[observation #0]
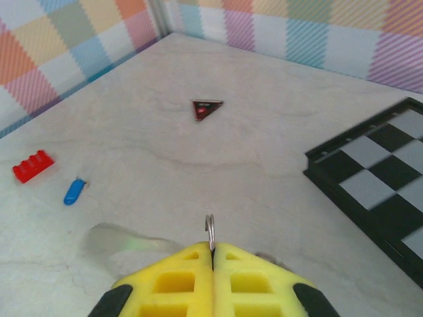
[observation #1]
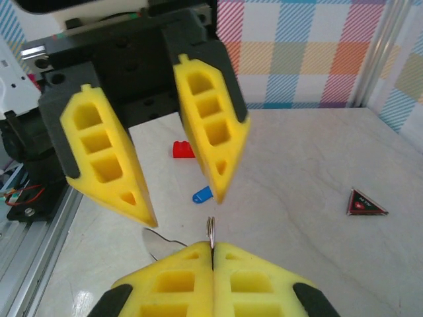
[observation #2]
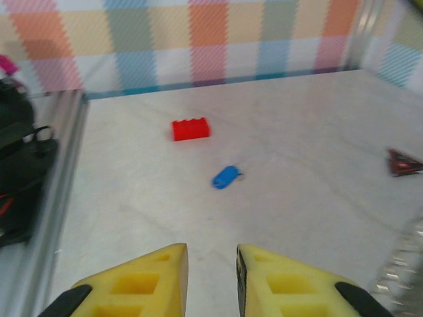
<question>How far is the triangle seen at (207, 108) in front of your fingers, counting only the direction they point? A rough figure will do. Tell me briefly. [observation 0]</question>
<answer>417mm more.</answer>
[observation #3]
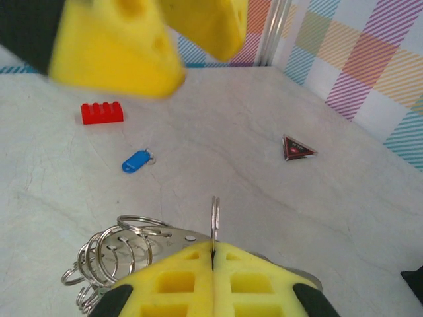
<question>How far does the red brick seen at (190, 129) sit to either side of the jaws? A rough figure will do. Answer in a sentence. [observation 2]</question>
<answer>I'd say 33mm to the left.</answer>
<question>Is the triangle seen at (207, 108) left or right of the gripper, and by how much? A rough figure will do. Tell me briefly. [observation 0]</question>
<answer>6mm to the left, roughly.</answer>
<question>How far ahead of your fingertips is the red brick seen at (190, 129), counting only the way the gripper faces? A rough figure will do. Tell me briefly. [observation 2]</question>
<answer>About 352mm, forward only.</answer>
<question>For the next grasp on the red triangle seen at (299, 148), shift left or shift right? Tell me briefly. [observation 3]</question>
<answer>The red triangle seen at (299, 148)? right.</answer>
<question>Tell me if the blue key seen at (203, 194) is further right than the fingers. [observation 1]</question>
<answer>no</answer>
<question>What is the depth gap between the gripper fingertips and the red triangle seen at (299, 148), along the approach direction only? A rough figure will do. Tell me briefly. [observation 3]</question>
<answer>Close to 352mm.</answer>
